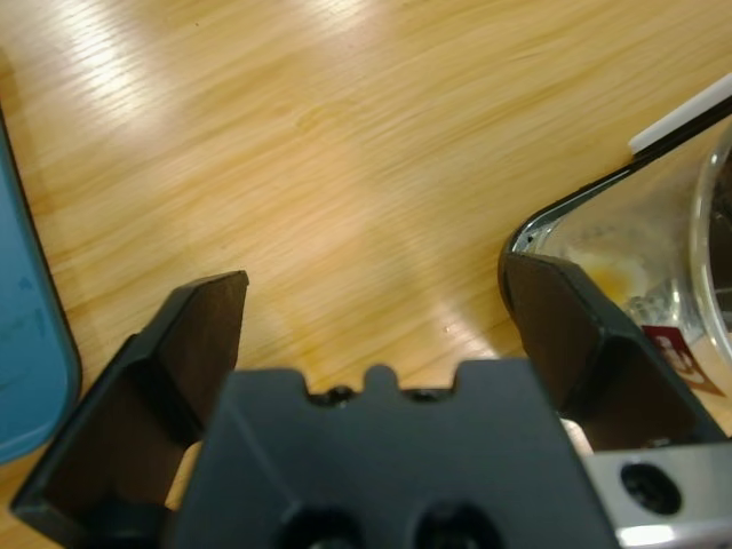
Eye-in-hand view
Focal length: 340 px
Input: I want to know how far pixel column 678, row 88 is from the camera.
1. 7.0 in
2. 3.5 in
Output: 1
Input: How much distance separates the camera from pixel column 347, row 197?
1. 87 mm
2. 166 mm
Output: 2
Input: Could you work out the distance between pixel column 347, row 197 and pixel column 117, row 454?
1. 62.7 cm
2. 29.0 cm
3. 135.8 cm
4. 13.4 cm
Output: 4
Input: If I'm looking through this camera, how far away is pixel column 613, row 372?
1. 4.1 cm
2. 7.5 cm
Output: 2
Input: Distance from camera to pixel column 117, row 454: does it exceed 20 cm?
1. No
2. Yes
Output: 1
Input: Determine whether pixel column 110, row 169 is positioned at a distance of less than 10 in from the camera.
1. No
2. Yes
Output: 2
